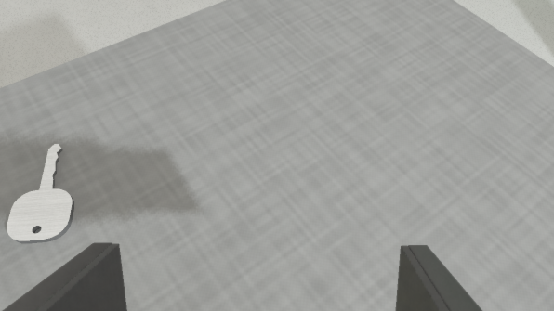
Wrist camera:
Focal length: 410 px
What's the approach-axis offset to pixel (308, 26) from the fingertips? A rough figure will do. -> 0.20 m forward.
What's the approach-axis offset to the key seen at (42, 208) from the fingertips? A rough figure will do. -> 0.08 m forward.
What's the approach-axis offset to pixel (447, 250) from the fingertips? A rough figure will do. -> 0.08 m forward.
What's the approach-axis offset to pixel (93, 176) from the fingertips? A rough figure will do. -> 0.10 m forward.
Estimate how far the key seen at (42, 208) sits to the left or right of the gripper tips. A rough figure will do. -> Maybe 0.11 m to the left.
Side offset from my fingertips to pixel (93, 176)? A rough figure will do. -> Roughly 0.09 m to the left for pixel (93, 176).
